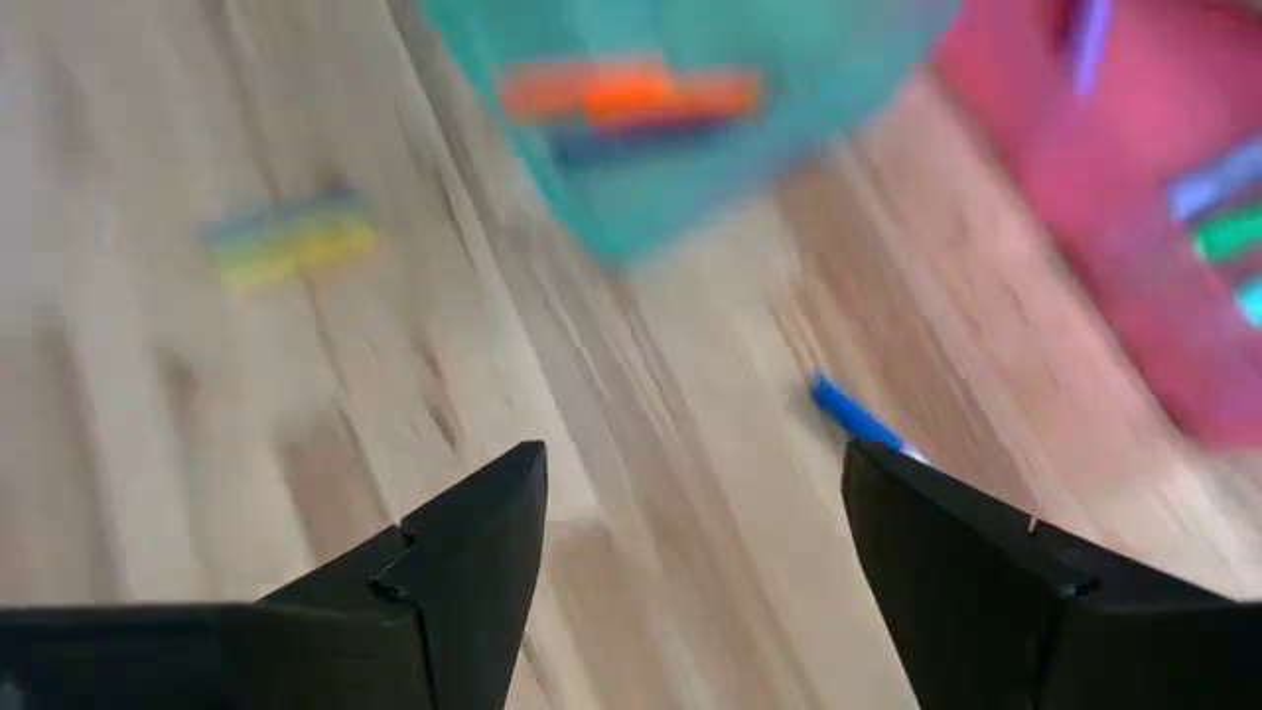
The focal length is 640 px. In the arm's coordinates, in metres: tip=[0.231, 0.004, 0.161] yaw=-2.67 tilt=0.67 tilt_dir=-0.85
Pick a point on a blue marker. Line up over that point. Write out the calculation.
Blue marker: at (852, 417)
Spot straight below the gripper: (745, 511)
Error right in the image ≈ 0.046 m
Error up in the image ≈ 0.037 m
Image right, in the arm's axes = (cos(yaw), sin(yaw)) = (cos(-2.67), sin(-2.67)) = (-0.891, -0.454)
Image up, in the arm's axes = (-sin(yaw), cos(yaw)) = (0.454, -0.891)
Move = error right · image right + error up · image up = 0.046 · (-0.891, -0.454) + 0.037 · (0.454, -0.891) = (-0.024, -0.054) m
Goal = tip + move = (0.231, 0.004) + (-0.024, -0.054) = (0.207, -0.050) m
Length of the move = √((-0.024)² + (-0.054)²) = 0.059 m
Lined up before the move (within 0.02 m)? 0.059 ≥ 0.02, so no
